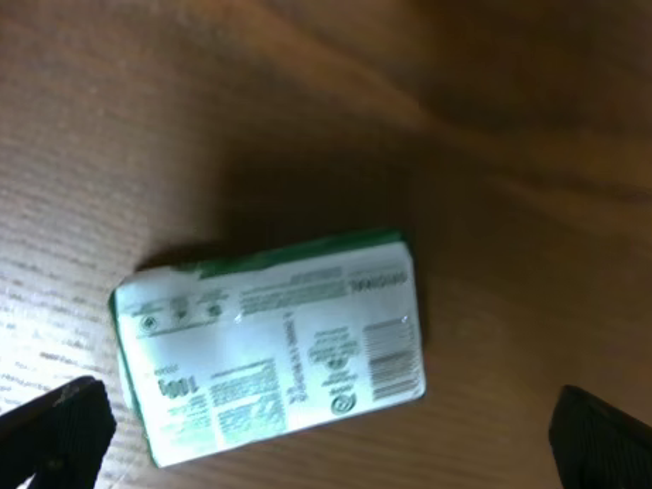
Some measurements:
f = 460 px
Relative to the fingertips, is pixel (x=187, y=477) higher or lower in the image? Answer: Lower.
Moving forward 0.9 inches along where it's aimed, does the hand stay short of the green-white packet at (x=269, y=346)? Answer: Yes.
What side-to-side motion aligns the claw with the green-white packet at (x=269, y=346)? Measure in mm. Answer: 16 to the left
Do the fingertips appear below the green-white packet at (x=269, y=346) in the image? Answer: Yes.
